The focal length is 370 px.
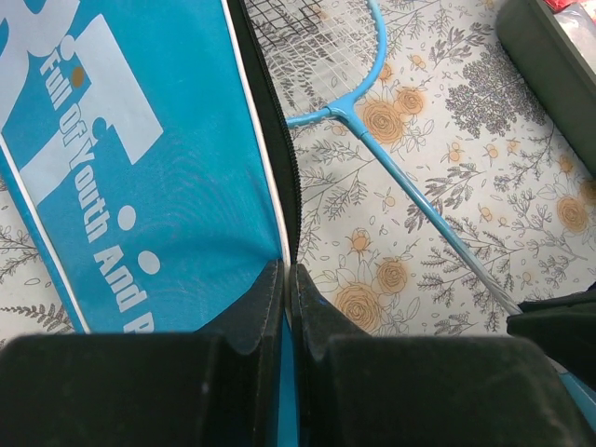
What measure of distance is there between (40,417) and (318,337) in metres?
0.055

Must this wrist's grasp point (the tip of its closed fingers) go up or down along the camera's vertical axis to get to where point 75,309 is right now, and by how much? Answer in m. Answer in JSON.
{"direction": "down", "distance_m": 0.027}

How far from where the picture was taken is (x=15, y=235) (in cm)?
23.6

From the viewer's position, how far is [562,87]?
1.185 ft

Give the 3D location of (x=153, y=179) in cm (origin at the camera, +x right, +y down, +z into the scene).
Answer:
(-6.1, -2.1, 16.0)

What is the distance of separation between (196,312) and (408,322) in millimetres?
195

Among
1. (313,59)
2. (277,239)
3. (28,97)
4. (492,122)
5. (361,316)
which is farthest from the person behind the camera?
(492,122)

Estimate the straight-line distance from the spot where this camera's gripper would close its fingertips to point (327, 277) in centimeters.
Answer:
13.8

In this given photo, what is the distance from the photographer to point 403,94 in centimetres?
34.9

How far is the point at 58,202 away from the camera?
0.632ft

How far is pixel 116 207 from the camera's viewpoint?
0.172 metres

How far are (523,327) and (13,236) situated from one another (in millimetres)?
320

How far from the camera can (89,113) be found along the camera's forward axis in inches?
6.96

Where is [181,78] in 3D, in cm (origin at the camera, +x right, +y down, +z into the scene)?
(-4.5, -6.1, 15.0)

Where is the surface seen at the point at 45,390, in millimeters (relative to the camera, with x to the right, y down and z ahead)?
(-21, 14, 31)

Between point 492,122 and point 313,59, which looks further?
point 492,122

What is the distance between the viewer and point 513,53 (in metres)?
0.389

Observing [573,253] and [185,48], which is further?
[573,253]

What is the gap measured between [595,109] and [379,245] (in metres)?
0.257

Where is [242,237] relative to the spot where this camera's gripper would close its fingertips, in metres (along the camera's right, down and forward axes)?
(-0.017, -0.014, -0.008)

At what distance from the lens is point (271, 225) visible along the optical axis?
0.449ft

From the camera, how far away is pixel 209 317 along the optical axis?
0.151m

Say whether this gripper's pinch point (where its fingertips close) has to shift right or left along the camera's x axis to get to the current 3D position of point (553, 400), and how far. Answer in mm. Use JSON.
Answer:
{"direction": "right", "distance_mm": 23}

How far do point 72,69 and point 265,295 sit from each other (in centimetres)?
16.0

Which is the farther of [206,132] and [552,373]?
[206,132]

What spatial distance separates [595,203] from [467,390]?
0.464 m

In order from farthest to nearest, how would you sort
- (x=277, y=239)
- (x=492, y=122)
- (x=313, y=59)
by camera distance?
1. (x=492, y=122)
2. (x=313, y=59)
3. (x=277, y=239)
